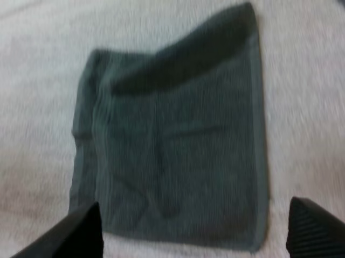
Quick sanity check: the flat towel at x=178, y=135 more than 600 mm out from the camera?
No.
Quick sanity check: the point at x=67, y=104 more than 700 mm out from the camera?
No.
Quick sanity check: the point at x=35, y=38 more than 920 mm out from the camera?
No.
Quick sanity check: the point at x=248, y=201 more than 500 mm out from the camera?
No.
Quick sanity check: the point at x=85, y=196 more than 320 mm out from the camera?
Yes.
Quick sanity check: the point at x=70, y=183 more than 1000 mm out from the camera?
No.
